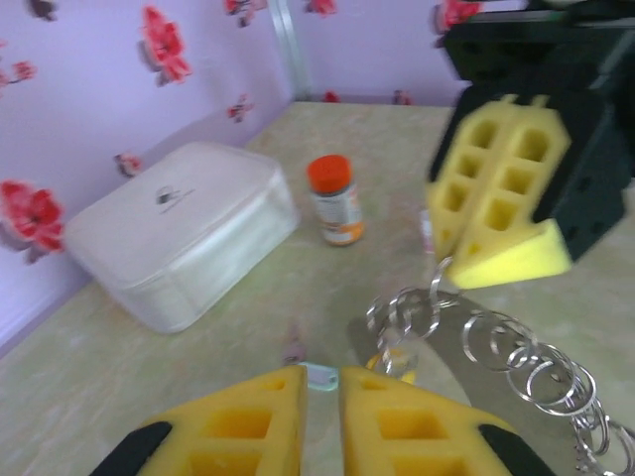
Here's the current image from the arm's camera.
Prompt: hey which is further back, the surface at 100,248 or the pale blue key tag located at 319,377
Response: surface at 100,248

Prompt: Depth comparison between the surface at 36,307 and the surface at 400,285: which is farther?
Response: surface at 36,307

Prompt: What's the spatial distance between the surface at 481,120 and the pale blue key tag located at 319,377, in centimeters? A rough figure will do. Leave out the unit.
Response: 30

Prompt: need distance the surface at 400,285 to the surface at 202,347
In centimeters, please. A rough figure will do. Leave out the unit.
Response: 24

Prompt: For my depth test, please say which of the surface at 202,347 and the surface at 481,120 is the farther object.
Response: surface at 202,347

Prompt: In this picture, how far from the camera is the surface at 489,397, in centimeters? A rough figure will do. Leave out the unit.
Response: 33

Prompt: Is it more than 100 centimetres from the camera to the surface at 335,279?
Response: no

